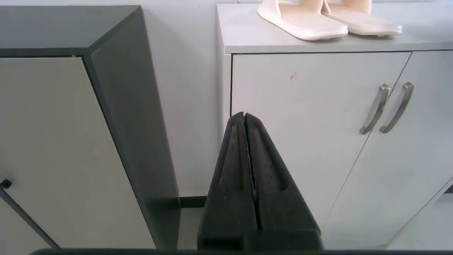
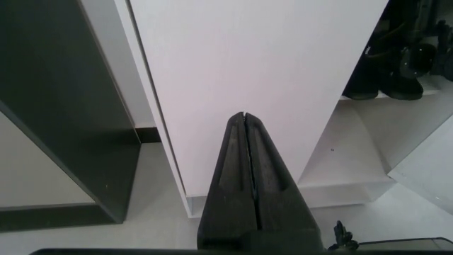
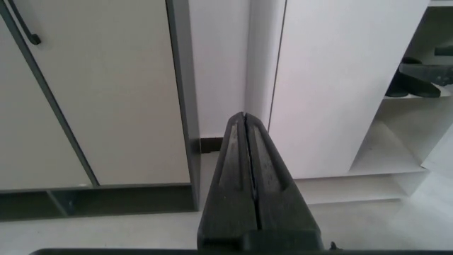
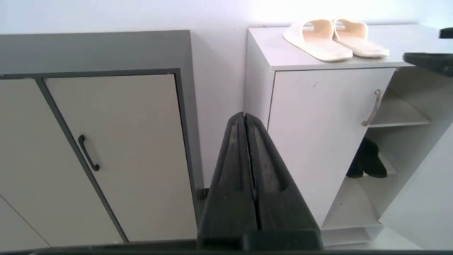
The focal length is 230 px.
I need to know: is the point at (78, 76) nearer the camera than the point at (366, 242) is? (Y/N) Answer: Y
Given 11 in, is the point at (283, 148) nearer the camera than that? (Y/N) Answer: N
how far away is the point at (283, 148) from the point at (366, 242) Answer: roughly 24.7 in
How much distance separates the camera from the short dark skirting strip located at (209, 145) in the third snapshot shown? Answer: roughly 32.2 in
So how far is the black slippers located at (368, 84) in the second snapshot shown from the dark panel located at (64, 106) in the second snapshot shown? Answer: roughly 19.3 in
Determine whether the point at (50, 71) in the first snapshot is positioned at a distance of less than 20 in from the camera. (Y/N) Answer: Y
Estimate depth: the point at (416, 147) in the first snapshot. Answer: roughly 15.8 in
